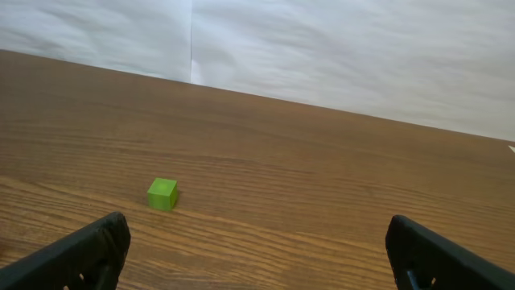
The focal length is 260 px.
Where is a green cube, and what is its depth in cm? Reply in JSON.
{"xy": [162, 193], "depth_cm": 30.4}
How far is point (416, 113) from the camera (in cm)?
62.0
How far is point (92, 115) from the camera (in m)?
0.466
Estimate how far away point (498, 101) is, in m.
0.584
